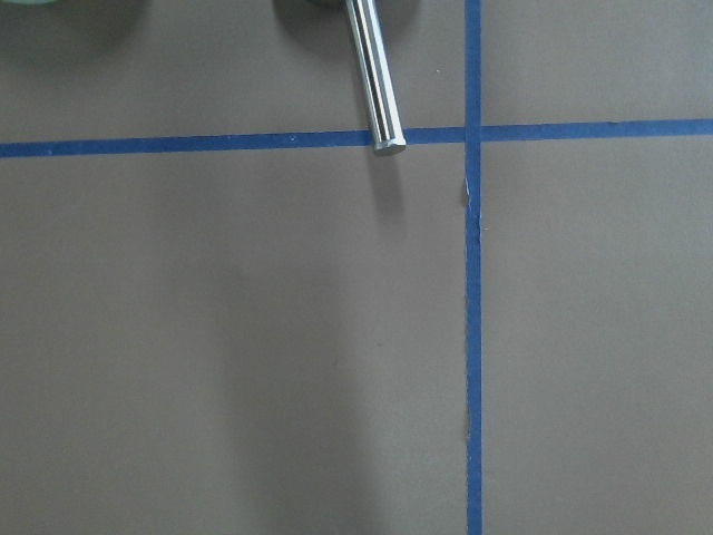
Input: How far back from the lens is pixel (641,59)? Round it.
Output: 0.33 metres
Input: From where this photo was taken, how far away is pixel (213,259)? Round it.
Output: 0.35 metres
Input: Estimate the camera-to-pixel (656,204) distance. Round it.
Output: 0.33 metres
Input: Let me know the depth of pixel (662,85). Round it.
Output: 0.33 metres
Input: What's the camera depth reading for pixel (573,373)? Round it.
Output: 0.34 metres
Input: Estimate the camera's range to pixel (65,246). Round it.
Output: 0.36 metres
